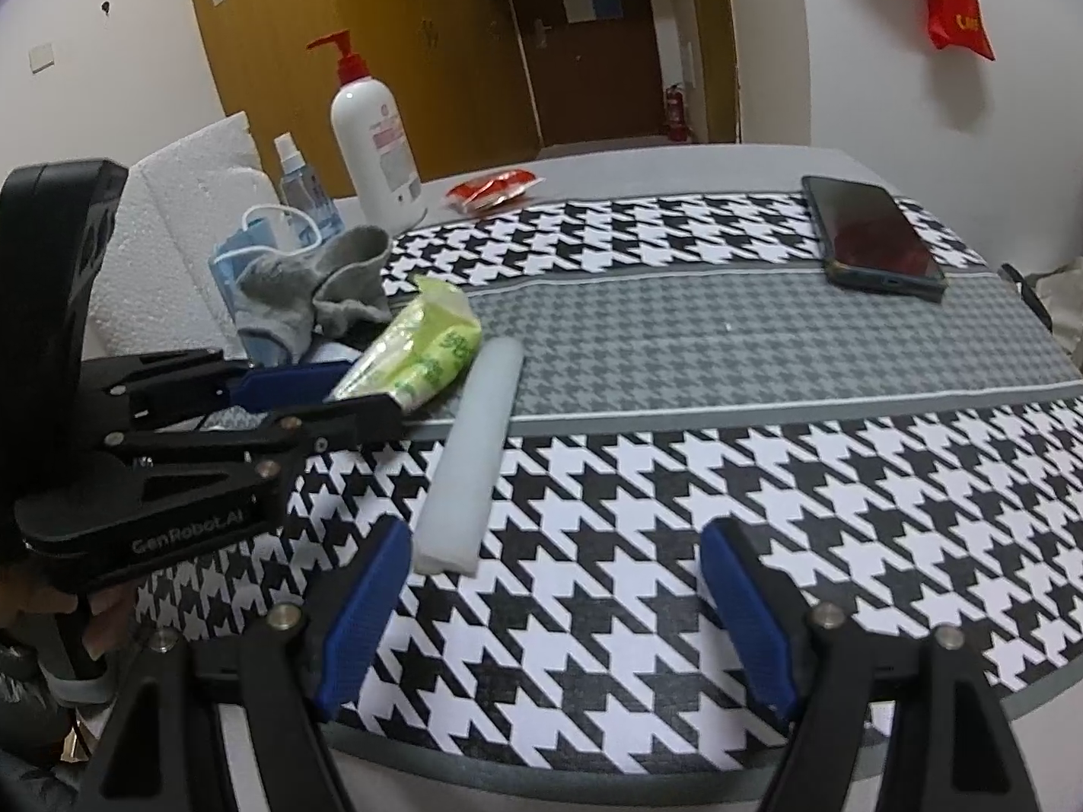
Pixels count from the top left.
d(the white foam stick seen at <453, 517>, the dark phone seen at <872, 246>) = 266 millimetres
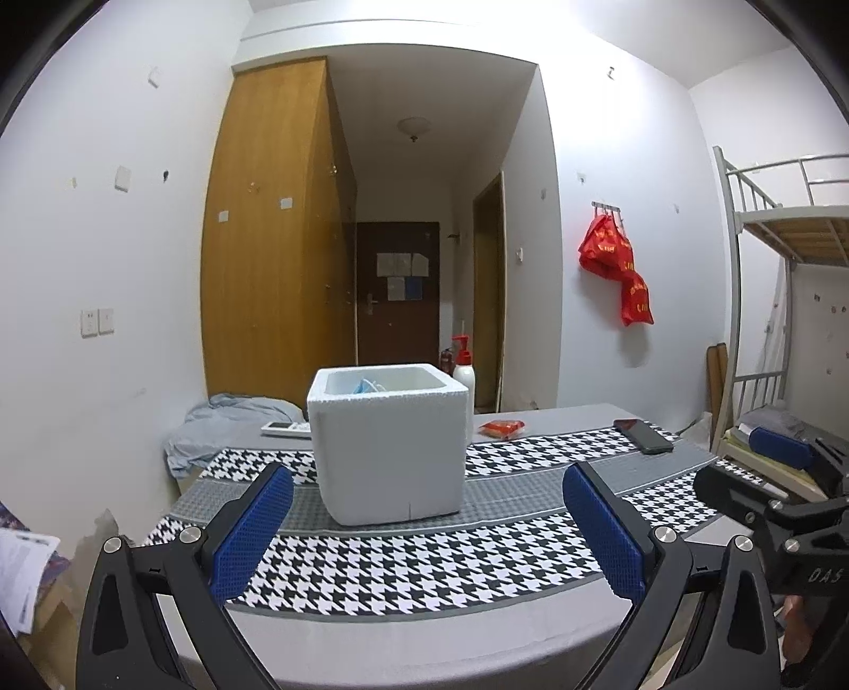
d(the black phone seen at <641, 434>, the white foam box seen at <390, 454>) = 527 millimetres
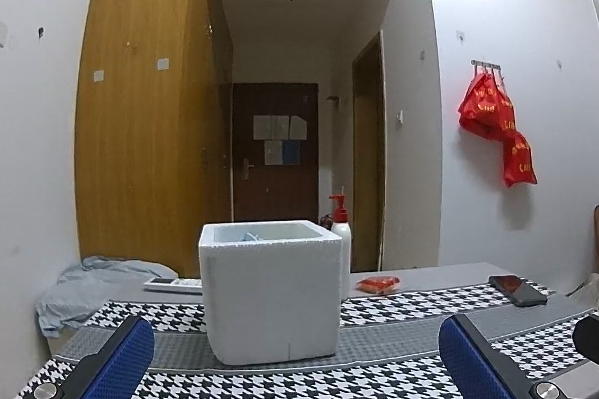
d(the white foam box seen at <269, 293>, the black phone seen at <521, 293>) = 523 millimetres
